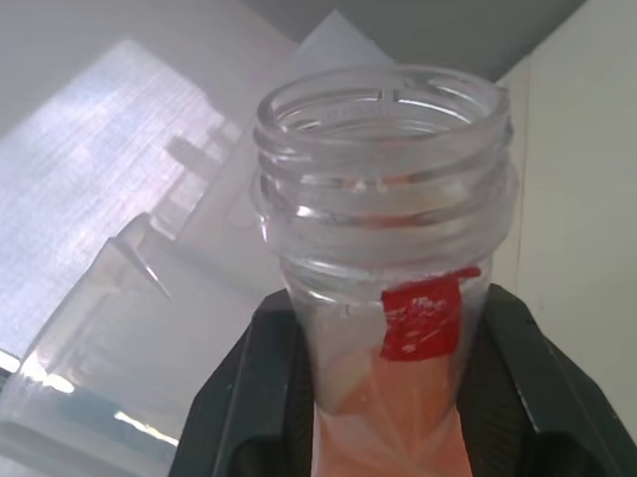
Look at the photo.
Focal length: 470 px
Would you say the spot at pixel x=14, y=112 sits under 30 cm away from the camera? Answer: No
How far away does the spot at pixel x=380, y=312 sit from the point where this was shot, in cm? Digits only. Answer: 6.6
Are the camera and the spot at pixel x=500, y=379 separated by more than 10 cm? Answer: No
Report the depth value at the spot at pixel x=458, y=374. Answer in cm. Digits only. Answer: 7.4
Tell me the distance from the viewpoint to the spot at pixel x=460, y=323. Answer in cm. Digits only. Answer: 6.8
